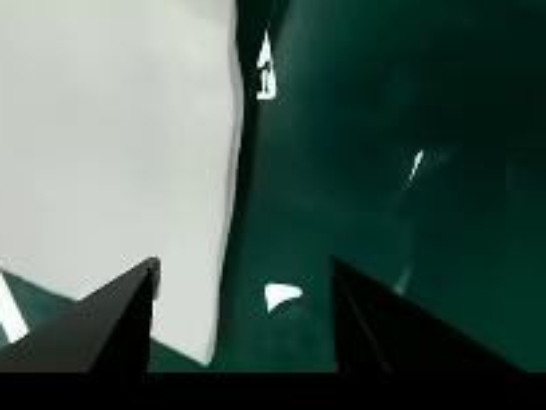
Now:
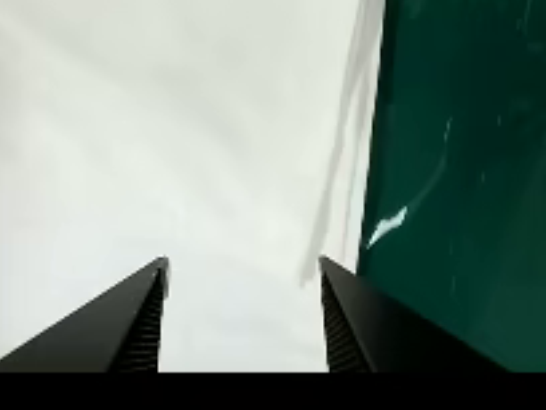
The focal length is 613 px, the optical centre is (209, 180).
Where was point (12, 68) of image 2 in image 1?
out of view
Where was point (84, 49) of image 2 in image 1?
out of view
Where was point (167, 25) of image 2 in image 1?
out of view
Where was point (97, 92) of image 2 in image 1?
out of view
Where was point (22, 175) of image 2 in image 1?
out of view
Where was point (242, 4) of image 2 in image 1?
out of view
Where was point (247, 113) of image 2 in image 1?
out of view
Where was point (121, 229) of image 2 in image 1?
out of view
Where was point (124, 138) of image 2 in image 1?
out of view
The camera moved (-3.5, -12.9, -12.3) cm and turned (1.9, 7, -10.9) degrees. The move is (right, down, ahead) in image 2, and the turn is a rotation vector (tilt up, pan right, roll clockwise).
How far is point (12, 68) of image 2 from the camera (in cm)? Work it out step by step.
In image 1: out of view, so can't triangulate
Depth by eye ≈ 30.9 cm
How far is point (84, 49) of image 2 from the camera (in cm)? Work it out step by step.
In image 1: out of view, so can't triangulate
Depth by eye ≈ 29.2 cm
